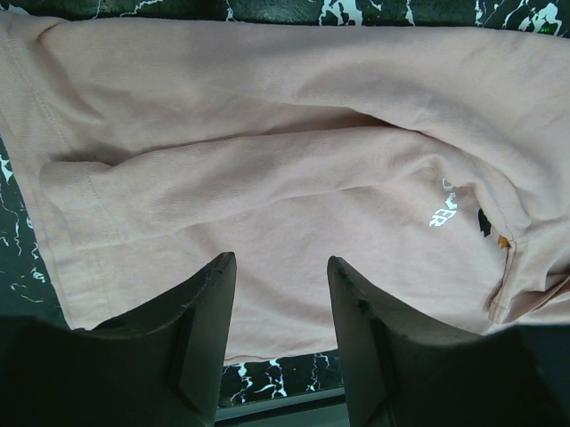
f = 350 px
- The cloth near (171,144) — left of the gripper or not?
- yes
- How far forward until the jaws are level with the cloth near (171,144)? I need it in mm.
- 70 mm
